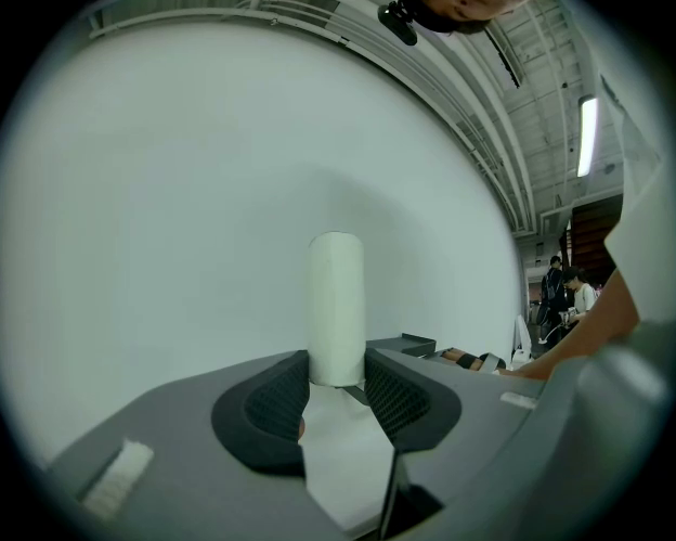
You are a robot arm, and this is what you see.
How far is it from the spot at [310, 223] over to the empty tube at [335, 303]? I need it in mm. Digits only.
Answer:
204
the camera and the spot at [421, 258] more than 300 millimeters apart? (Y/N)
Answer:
Y
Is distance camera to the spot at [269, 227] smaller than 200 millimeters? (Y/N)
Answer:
N
